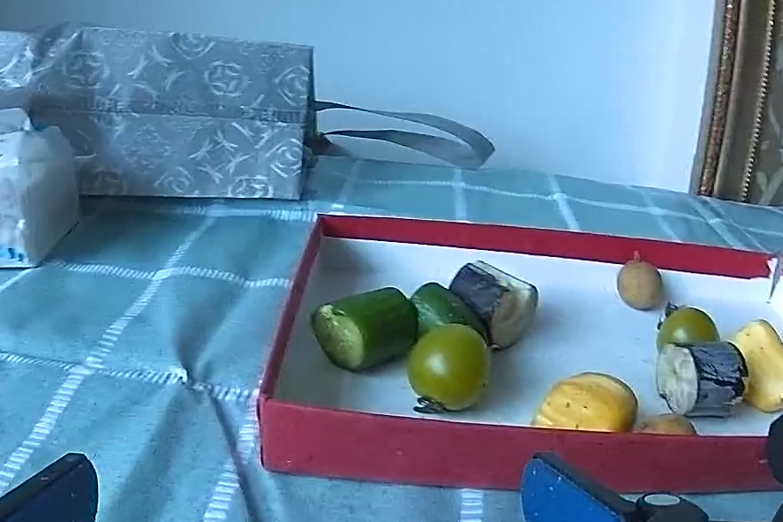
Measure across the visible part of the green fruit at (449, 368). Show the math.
Physical span ≈ 3.4 cm
Edges: (407, 368), (490, 368)
Span in the image = 490 - 407 = 83 px
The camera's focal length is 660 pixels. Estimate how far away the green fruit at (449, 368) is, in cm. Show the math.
Depth = focal length × physical span / span in the image = 660 × 3.4 / 83 = 27.0 cm
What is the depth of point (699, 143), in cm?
62.7
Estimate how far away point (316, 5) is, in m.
0.709
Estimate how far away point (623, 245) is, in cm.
38.2
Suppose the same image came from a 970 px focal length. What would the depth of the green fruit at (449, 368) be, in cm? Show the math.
Depth = focal length × physical span / span in the image = 970 × 3.4 / 83 = 39.7 cm
